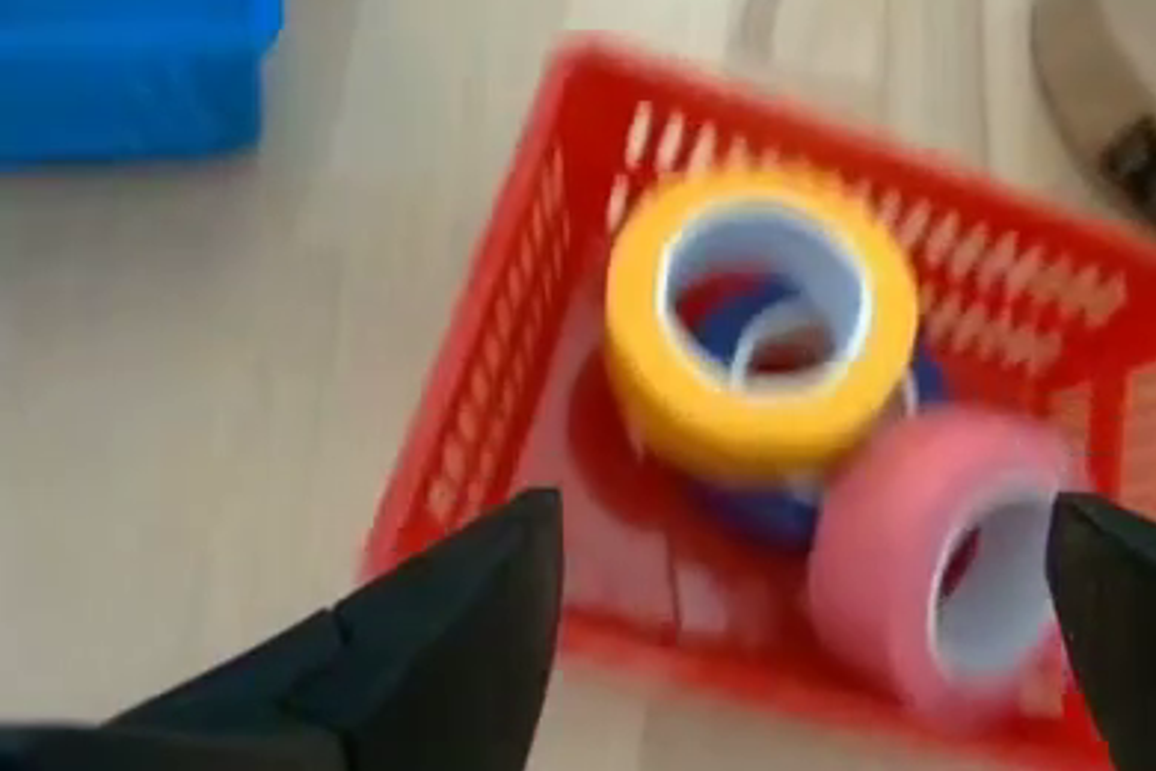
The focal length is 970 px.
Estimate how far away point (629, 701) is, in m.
0.201
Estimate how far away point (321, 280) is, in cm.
21.4
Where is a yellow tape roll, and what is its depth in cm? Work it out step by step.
Position in the image: (778, 223)
Edge pixels: (606, 326), (914, 326)
Span in pixels = 914 - 606 = 308 px
Real span ≈ 6.0 cm
Depth = focal length · real span / span in pixels = 970 · 6.0 / 308 = 18.9 cm
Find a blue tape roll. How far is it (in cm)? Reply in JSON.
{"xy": [772, 517], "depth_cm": 20.1}
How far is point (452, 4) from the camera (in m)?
0.245
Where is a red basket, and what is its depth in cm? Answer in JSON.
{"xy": [1080, 324], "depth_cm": 22.9}
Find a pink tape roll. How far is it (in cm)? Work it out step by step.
Position in the image: (961, 472)
Edge pixels: (927, 719), (956, 406)
Span in pixels = √((956 - 927)² + (719 - 406)²) = 314 px
Real span ≈ 5.8 cm
Depth = focal length · real span / span in pixels = 970 · 5.8 / 314 = 17.9 cm
